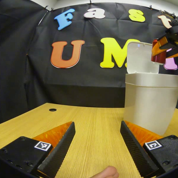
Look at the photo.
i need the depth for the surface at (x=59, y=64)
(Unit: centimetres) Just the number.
68.0
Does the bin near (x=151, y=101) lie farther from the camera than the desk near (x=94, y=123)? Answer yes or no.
No.
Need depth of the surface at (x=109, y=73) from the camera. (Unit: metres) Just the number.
0.657
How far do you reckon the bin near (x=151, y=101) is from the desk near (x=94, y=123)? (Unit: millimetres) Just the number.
299
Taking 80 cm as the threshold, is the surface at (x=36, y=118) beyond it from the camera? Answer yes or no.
No.
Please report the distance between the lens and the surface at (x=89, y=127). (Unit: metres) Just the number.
0.399
